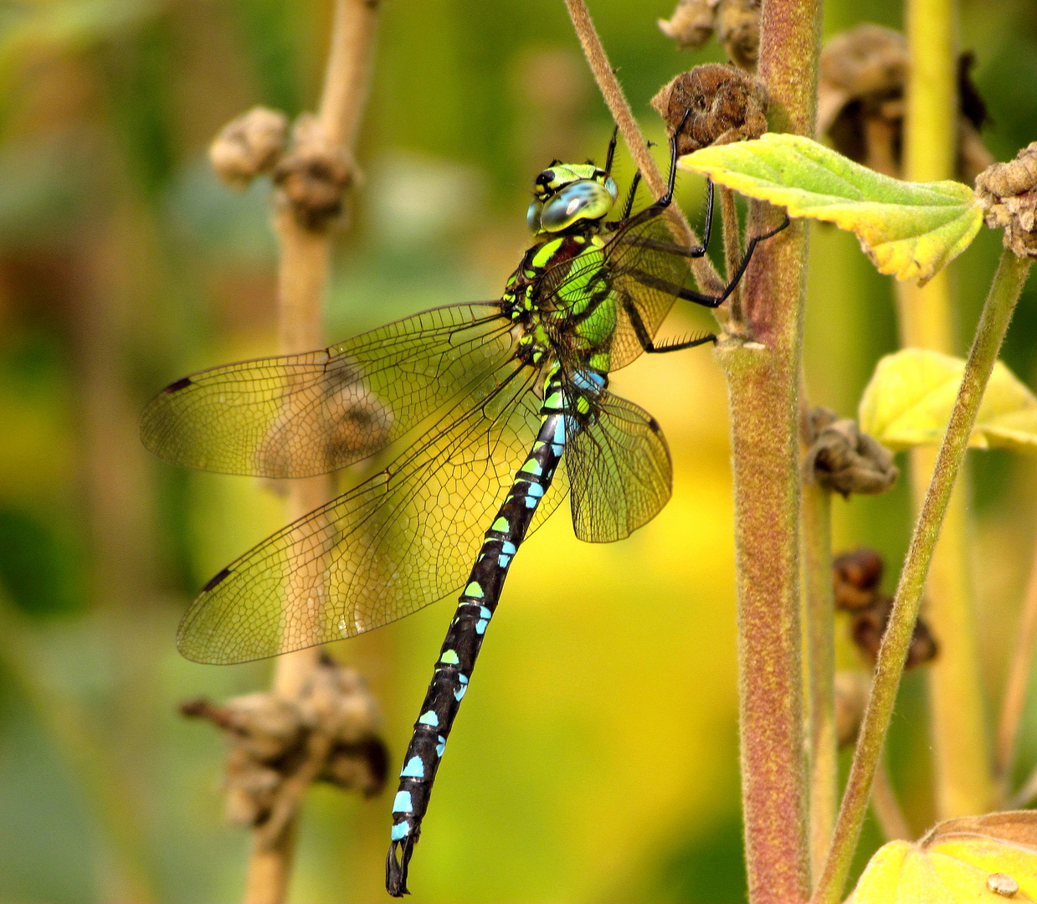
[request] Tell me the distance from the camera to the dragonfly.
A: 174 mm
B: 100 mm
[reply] A
